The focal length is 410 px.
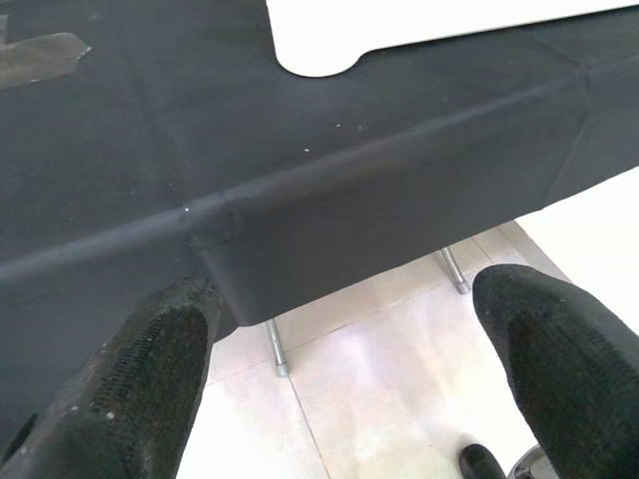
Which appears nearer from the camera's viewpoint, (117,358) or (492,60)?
(117,358)

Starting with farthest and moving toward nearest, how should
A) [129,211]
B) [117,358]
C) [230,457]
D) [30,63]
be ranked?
[230,457] > [30,63] > [129,211] > [117,358]

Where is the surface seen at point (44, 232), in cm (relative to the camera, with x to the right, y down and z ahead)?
(-13.9, -0.6, 21.0)

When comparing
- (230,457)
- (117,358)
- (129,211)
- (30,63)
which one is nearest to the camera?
(117,358)

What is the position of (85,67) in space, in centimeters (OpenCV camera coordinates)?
(-16.6, -12.6, 29.3)

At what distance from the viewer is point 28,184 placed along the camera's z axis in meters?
0.23

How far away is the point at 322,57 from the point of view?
0.843 feet

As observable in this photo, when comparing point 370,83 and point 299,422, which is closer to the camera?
point 370,83

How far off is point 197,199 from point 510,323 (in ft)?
0.58

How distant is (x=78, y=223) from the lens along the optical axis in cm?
21.2

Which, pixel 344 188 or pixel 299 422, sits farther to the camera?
pixel 299 422

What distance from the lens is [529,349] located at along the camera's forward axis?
77mm

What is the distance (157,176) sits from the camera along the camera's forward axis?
226 mm

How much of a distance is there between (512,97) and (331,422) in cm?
72.6

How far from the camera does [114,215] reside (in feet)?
0.70

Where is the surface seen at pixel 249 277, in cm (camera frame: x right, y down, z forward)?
(-4.6, 2.3, 27.3)

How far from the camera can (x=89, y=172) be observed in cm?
23.1

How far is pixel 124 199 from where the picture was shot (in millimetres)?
218

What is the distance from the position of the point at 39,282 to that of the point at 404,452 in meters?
0.75

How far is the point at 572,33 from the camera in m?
0.29

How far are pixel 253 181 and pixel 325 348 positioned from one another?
73.0 cm

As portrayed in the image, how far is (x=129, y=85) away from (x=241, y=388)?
2.359 feet

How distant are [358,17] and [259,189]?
0.418 ft
